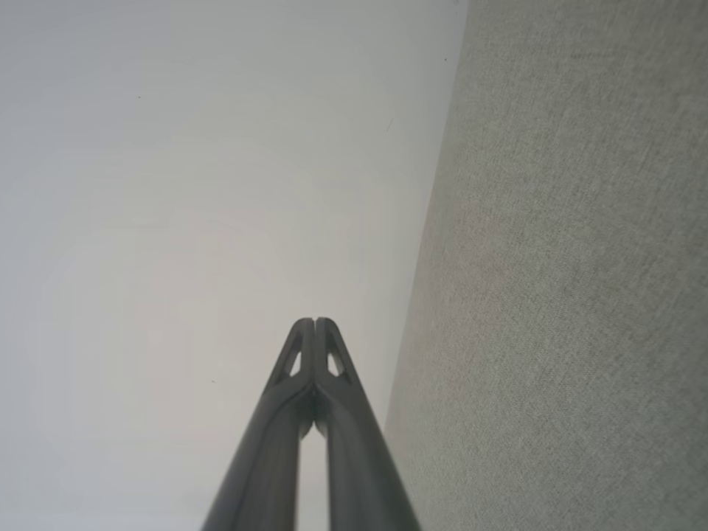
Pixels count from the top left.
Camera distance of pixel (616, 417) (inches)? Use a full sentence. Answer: The camera is separated from pixel (616, 417) by 6 inches.
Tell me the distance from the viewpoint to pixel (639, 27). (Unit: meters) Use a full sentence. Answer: From where the picture was taken, pixel (639, 27) is about 0.15 meters away.
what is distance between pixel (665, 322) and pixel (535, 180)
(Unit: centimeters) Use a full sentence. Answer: The direct distance between pixel (665, 322) and pixel (535, 180) works out to 10 centimeters.
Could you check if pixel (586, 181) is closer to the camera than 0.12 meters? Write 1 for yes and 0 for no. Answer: 0
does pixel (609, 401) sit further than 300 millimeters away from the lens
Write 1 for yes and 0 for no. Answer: 0
